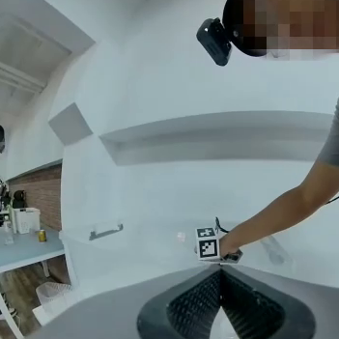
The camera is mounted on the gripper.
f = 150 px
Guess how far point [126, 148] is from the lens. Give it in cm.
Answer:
92 cm
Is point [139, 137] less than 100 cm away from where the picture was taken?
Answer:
yes
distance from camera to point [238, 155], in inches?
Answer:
23 in
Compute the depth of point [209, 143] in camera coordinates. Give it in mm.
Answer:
660 mm
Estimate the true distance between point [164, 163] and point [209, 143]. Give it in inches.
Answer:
10 in
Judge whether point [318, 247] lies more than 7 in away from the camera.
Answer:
yes
